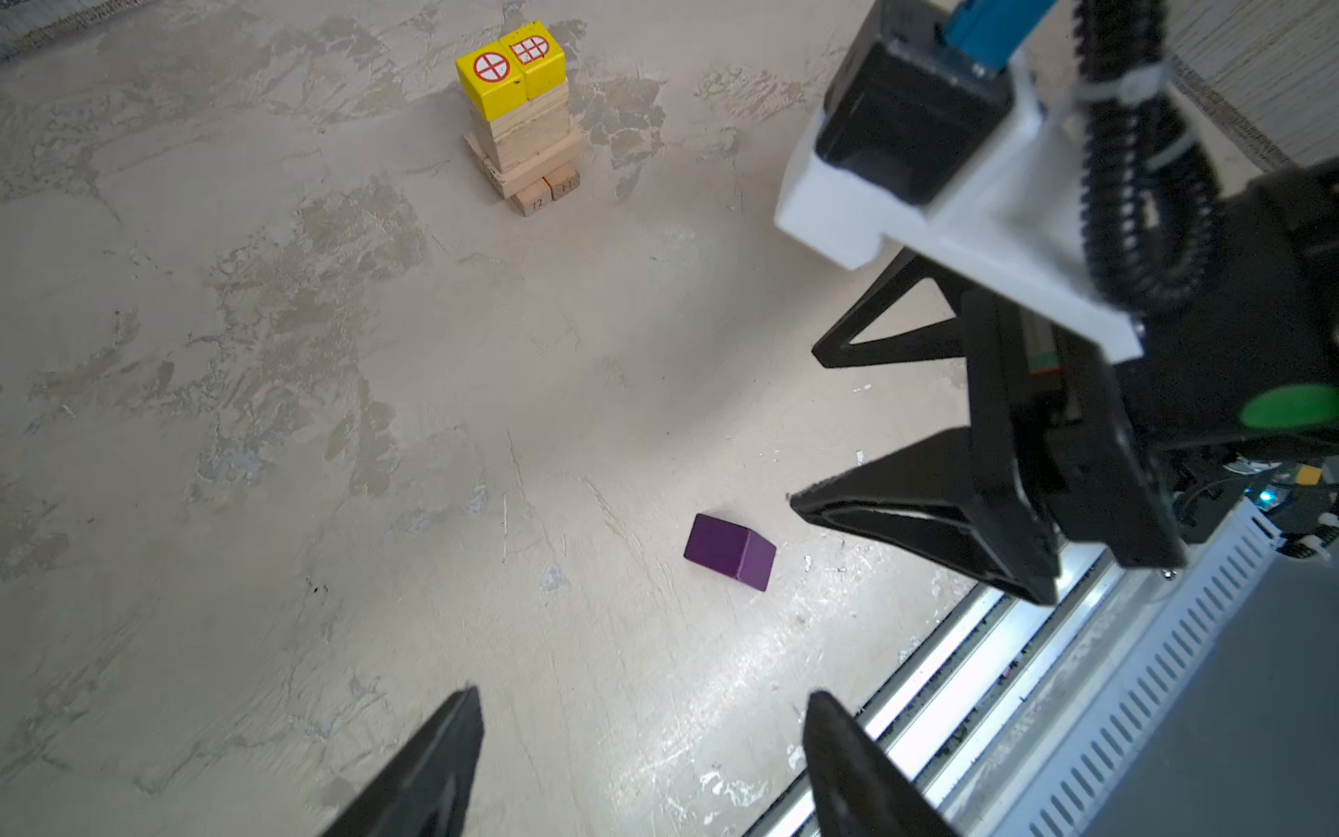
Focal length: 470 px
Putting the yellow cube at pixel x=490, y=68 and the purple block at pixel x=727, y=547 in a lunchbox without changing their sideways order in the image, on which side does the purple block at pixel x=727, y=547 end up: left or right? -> right
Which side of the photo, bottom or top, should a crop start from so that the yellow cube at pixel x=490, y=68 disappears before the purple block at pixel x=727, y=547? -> top
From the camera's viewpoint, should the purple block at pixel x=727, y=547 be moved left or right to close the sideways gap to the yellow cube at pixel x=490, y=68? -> left
